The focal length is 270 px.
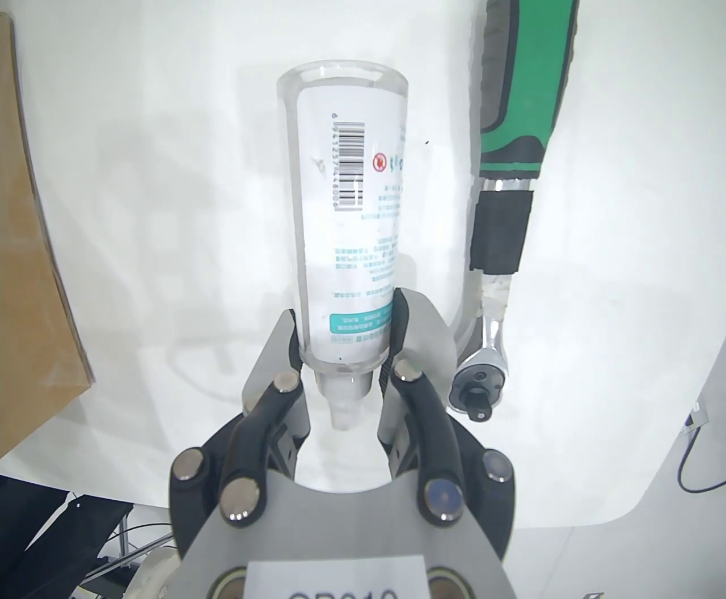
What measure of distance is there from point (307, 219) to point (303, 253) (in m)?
0.01

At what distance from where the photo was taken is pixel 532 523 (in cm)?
21.5

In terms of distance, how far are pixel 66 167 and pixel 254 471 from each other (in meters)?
0.20

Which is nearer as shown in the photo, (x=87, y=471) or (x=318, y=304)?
(x=318, y=304)

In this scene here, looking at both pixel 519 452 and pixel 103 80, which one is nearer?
pixel 103 80

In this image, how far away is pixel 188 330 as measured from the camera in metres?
0.18

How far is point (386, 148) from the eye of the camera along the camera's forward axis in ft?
0.25

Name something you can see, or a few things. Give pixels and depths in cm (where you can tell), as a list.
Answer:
- green-handled ratchet [528,86]: 8.0 cm
- clear bottle [345,169]

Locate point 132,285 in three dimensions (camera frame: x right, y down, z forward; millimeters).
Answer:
(-138, -13, 167)

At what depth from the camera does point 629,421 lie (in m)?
0.16

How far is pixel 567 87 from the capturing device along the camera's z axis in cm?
9.7

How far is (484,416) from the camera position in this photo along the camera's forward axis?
135mm

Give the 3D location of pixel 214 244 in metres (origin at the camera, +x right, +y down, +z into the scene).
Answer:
(-0.077, -0.033, 0.148)

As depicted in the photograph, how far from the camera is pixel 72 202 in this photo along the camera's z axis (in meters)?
0.15

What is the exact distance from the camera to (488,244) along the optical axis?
0.359ft

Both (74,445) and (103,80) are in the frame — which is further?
(74,445)

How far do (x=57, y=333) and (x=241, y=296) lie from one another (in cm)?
13.5

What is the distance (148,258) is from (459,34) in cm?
18.9
